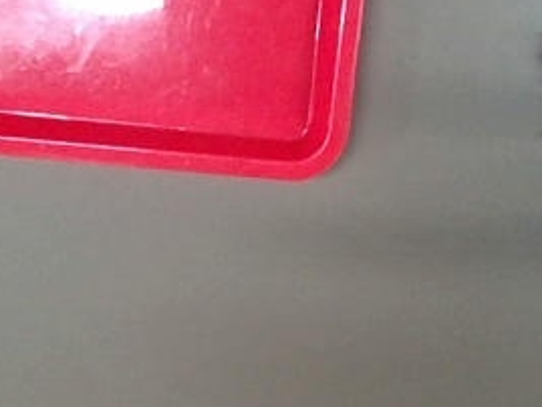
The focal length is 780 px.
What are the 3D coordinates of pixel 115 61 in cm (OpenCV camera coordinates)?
(-10.8, -9.9, 54.2)

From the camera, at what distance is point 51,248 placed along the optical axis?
0.571m

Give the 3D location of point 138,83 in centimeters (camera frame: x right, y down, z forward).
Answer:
(-9.3, -8.4, 54.7)

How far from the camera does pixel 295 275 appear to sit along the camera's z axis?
582 mm

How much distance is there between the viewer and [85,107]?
21.63 inches

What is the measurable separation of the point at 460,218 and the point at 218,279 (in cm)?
18.4

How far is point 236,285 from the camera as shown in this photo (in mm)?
582

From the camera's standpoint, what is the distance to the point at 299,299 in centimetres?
58.6

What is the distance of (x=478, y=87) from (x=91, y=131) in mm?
274

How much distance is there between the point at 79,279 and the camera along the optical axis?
0.577 metres

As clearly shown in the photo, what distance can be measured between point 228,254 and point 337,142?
0.118 m

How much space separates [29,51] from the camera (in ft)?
1.770

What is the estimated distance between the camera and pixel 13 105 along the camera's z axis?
1.797 feet

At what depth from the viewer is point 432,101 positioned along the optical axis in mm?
557

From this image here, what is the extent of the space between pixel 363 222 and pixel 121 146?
0.183 m

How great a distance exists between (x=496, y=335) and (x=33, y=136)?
371 mm

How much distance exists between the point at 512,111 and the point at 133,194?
0.914ft

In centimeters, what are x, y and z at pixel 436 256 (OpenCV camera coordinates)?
(12.3, 4.0, 58.2)
